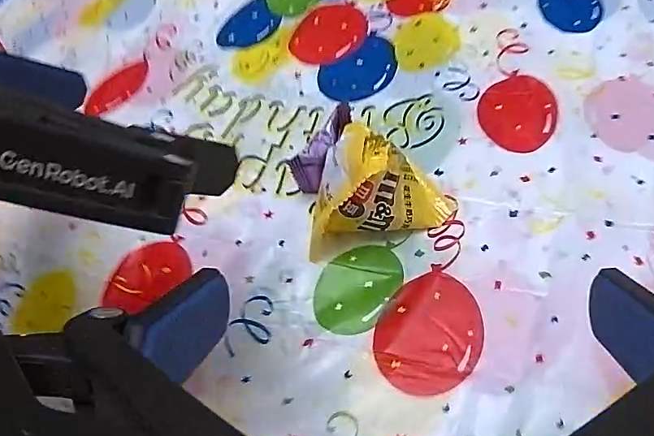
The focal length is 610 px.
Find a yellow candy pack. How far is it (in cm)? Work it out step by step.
Location: (373, 192)
Endpoints: (350, 122), (381, 233)
Size in the image = √((381 - 350)² + (233 - 122)²) = 115 px
True size ≈ 4.5 cm
Depth = focal length × true size / size in the image = 610 × 4.5 / 115 = 23.9 cm
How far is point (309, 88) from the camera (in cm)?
31.0
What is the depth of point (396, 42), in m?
0.324
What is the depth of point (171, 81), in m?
0.329
